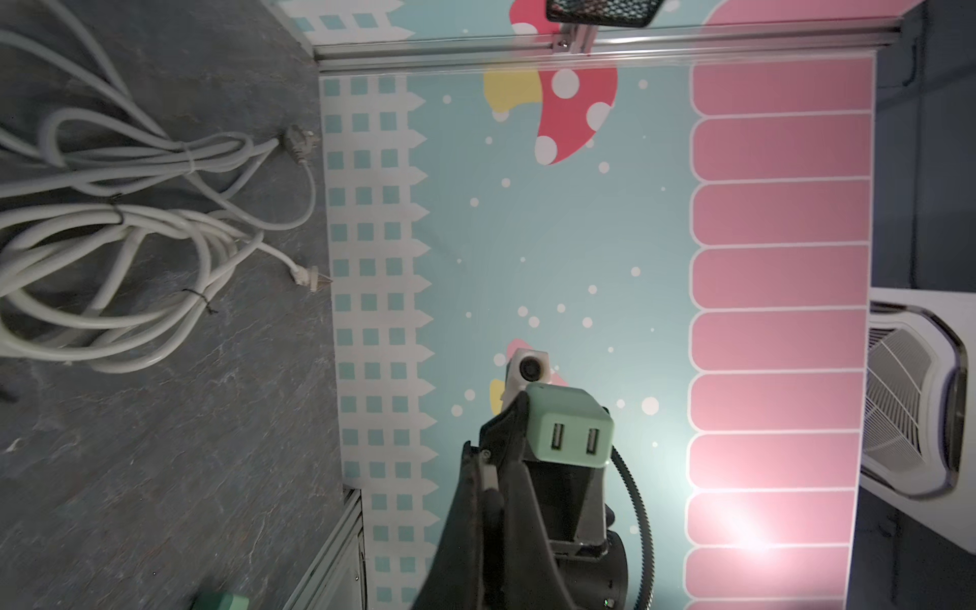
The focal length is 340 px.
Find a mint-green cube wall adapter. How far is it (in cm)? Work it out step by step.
Position in the image: (571, 426)
Edge pixels: (529, 420), (612, 431)
Span in pixels = √((612 - 529)² + (431 - 420)²) = 84 px
Real span ≈ 4.6 cm
Distance = focal length × real span / span in pixels = 340 × 4.6 / 84 = 18.6 cm
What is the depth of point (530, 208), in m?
0.608
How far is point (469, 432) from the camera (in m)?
0.635
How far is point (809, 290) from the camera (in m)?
0.593
